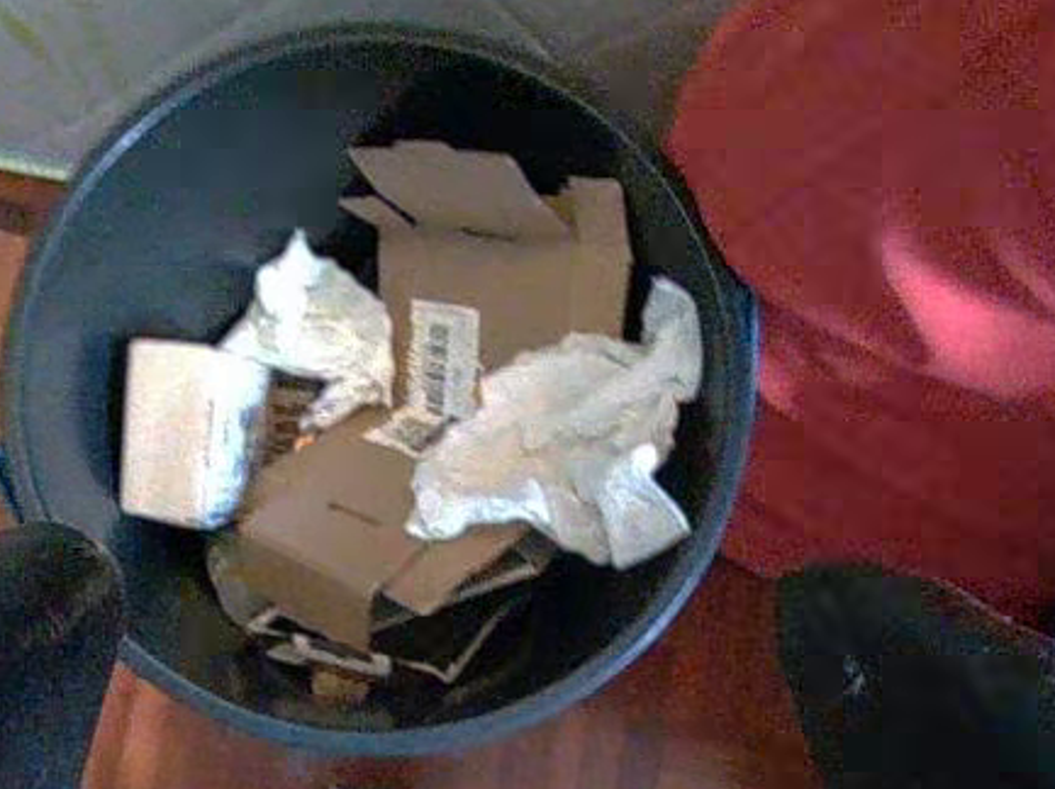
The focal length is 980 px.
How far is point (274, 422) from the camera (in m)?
0.535
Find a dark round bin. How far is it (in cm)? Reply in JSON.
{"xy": [227, 161], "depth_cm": 42.8}
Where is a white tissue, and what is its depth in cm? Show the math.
Location: (313, 325)
Opposite edges: (257, 284), (386, 402)
Apparent span = √((386 − 257)² + (402 − 284)²) = 175 px
Physical span ≈ 9.2 cm
Depth = focal length × physical span ÷ apparent span = 980 × 9.2 ÷ 175 = 51.5 cm
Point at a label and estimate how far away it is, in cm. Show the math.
Location: (444, 329)
Opposite edges: (440, 417), (446, 306)
Apparent span = √((446 − 440)² + (417 − 306)²) = 111 px
Physical span ≈ 5.7 cm
Depth = focal length × physical span ÷ apparent span = 980 × 5.7 ÷ 111 = 50.3 cm
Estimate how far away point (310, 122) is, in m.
0.426
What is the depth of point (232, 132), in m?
0.412
